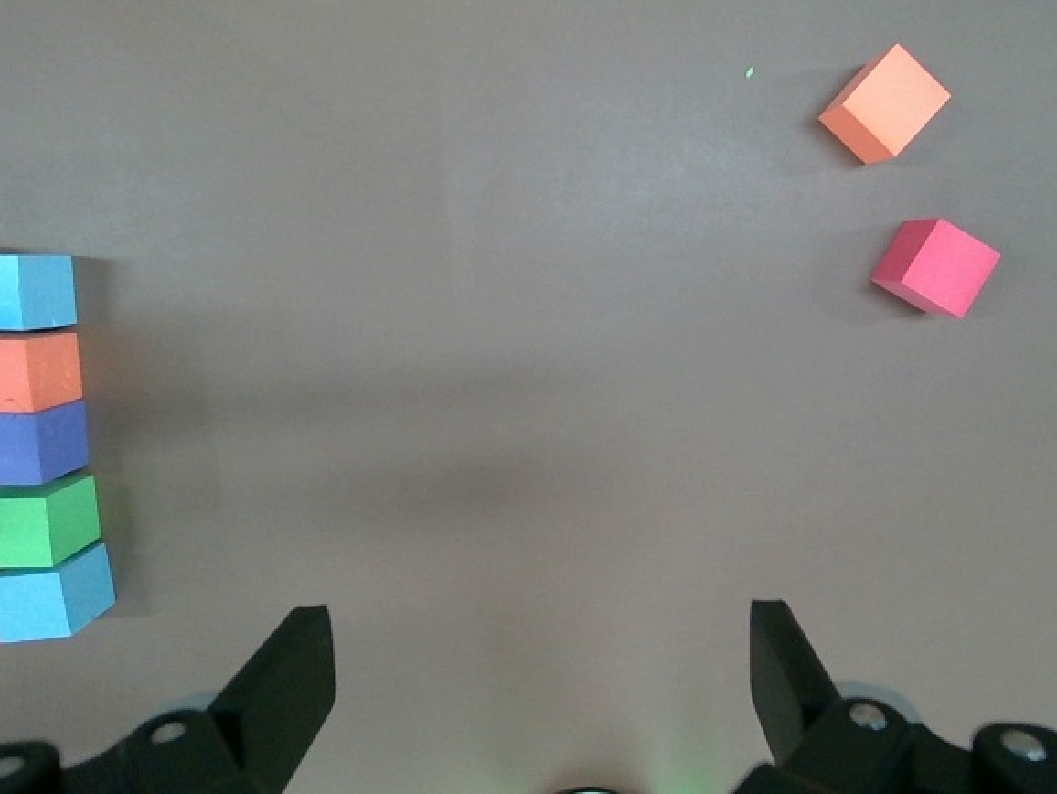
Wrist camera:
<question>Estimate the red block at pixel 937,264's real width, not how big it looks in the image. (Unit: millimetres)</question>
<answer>80mm</answer>
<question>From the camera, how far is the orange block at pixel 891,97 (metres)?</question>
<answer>0.546m</answer>
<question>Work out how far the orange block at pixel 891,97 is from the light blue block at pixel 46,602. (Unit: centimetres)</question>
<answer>79.6cm</answer>
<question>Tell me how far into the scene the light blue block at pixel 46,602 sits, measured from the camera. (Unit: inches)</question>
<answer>22.9in</answer>
